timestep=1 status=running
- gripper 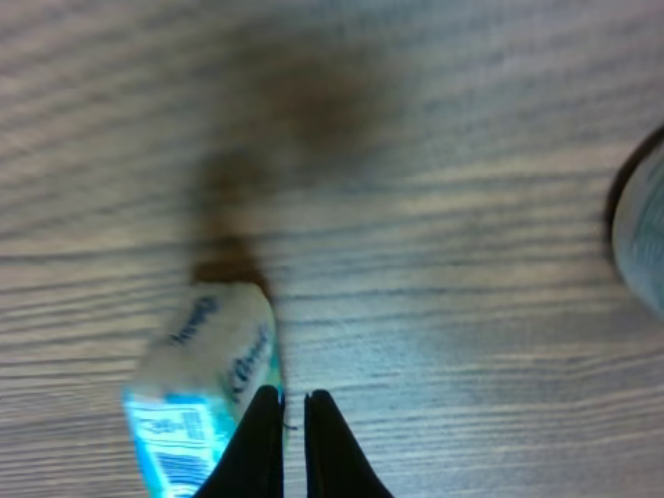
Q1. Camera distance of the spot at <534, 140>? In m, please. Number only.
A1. 0.128

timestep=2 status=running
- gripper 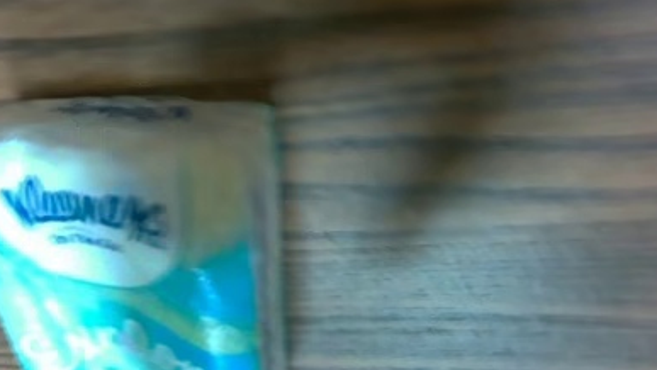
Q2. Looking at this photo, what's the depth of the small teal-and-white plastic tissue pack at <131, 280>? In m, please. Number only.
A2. 0.089

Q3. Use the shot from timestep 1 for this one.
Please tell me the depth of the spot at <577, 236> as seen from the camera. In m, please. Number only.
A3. 0.140

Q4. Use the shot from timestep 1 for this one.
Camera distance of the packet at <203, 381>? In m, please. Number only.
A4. 0.099

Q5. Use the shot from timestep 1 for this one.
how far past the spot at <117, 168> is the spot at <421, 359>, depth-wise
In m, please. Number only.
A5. 0.029

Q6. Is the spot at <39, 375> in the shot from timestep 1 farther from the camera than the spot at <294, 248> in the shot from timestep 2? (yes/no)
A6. yes

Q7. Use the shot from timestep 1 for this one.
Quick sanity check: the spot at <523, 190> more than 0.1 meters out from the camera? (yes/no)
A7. yes

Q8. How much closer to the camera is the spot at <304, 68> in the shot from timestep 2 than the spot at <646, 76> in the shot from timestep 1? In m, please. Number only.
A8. 0.027

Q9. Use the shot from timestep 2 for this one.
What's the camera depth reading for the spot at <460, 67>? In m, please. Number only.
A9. 0.093

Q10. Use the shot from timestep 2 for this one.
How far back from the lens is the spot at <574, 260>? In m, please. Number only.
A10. 0.107

